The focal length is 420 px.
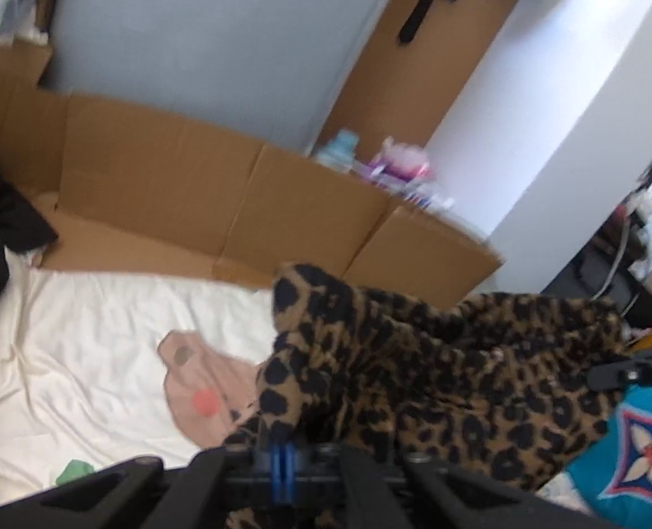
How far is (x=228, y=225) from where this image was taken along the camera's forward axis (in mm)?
670

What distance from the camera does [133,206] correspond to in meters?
0.617

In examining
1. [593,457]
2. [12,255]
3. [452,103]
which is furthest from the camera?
[452,103]

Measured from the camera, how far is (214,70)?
1.789 ft

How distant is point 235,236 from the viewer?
0.685m

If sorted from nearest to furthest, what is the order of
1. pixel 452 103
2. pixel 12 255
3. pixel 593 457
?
pixel 12 255 → pixel 593 457 → pixel 452 103

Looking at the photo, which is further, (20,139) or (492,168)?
(492,168)

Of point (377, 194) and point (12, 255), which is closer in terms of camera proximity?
point (12, 255)

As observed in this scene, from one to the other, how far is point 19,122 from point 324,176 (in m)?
0.475

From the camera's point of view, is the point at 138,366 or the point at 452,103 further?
the point at 452,103

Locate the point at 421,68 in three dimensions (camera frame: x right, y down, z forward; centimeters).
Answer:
(20.6, -41.6, 79.2)

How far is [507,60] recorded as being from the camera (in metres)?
0.688

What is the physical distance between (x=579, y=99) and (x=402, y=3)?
39.5cm

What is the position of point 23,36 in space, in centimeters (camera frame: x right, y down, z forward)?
(-39.4, -34.1, 39.6)

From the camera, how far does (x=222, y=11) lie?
1.606ft

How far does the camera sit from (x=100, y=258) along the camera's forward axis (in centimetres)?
54.6

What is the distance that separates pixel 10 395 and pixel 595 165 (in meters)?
0.869

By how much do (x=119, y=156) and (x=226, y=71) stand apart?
0.202m

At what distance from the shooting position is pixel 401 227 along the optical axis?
2.066 feet

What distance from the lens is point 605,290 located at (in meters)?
0.879

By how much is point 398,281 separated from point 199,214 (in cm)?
34.4

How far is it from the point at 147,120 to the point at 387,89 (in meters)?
0.507

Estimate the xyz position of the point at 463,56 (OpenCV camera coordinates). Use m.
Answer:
(0.297, -0.446, 0.765)
